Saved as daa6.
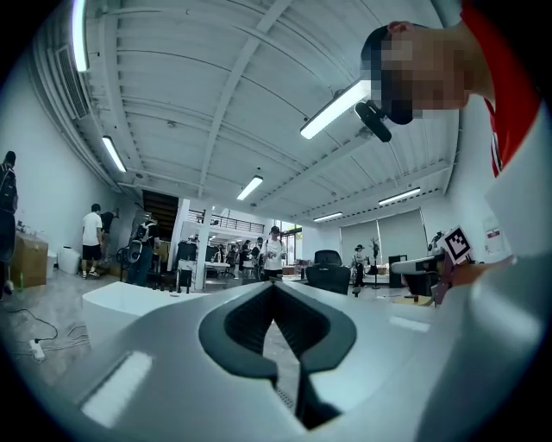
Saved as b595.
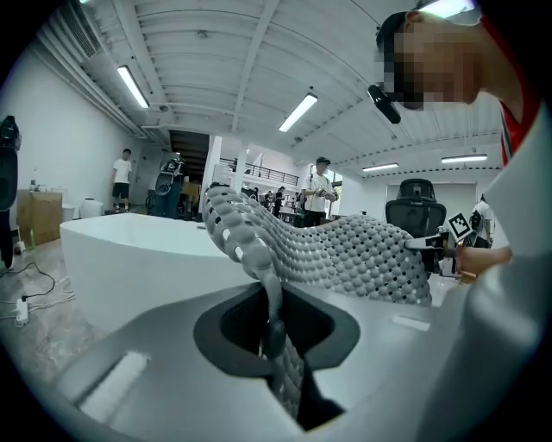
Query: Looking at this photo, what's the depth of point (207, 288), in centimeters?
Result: The camera depth at point (207, 288) is 42 cm.
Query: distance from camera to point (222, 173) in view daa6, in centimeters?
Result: Looking through the camera, point (222, 173) in view daa6 is about 295 cm away.
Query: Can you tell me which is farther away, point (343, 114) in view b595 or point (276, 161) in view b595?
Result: Of the pair point (343, 114) in view b595 and point (276, 161) in view b595, the one farther out is point (276, 161) in view b595.
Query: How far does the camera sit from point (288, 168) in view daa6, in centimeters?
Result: Point (288, 168) in view daa6 sits 272 cm from the camera.
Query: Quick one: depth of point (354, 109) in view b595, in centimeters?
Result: From where the picture was taken, point (354, 109) in view b595 is about 265 cm away.
